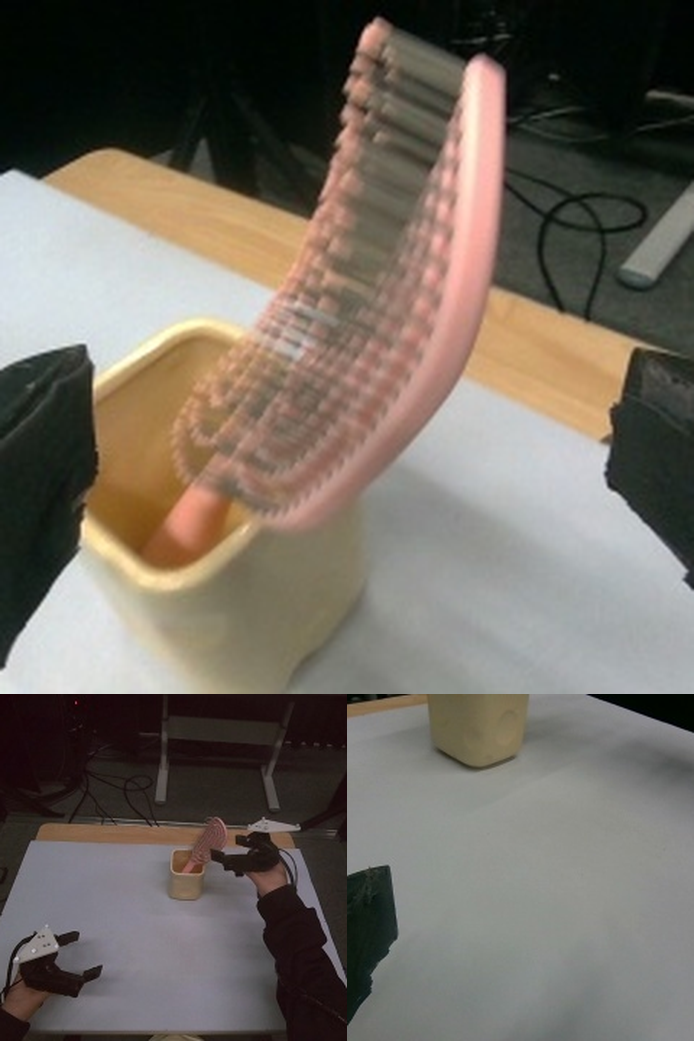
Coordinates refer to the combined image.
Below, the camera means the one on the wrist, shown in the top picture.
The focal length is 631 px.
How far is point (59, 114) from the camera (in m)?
1.300
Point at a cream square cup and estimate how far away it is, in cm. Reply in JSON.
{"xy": [226, 608], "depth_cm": 16.5}
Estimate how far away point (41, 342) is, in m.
0.390
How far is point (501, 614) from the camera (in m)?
0.241
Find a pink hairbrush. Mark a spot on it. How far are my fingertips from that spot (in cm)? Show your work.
Where the fingertips would meet: at (338, 382), depth ≈ 11.2 cm
Pink hairbrush: at (400, 290), depth ≈ 11.0 cm
Ahead = object depth - fingertip depth = 11.0 - 11.2 = -0.2 cm
Right of the fingertips ≈ 1.1 cm
Down from the fingertips ≈ -1.6 cm
Total distance = √(ahead² + right² + down²) = √((-0.2)² + 1.1² + (-1.6)²) = 2.0 cm
